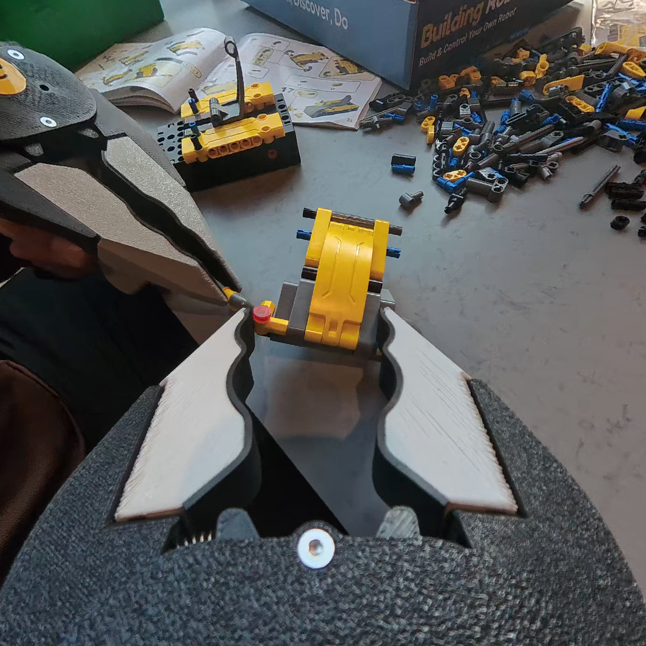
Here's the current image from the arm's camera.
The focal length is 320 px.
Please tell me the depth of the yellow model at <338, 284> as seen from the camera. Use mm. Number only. 146
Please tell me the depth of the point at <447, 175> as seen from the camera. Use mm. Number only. 228
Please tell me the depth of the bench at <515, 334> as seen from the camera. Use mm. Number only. 166
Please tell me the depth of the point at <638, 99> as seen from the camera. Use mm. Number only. 240
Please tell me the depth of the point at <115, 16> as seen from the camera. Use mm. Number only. 416
